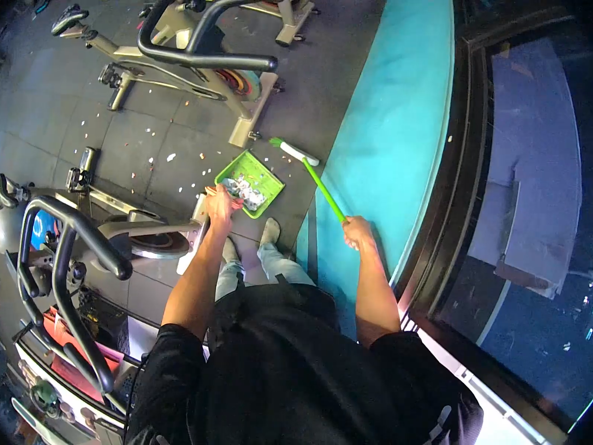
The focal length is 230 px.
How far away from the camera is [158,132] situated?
1.148m

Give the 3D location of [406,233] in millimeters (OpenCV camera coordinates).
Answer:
(259, 25, 492)

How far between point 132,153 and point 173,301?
128.5 centimetres

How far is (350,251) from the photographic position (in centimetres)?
77.8

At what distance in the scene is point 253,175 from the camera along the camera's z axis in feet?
4.188

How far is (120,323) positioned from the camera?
1.109 meters

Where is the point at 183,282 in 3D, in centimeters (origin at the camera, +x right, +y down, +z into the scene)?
(-20.1, 10.7, 36.2)

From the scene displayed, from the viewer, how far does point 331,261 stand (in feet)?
2.764

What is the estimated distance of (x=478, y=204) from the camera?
0.380m

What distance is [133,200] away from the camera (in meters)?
1.190

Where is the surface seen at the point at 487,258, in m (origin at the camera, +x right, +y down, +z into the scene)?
(1.226, 0.229, 1.069)

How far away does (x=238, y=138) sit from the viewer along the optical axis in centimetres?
113.6

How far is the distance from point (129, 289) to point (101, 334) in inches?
16.92

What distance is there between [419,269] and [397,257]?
0.202ft

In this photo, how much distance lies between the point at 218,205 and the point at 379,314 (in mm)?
400

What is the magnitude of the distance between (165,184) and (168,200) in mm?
100

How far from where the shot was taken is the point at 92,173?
1.097 metres

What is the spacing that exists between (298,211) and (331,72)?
93.8 cm
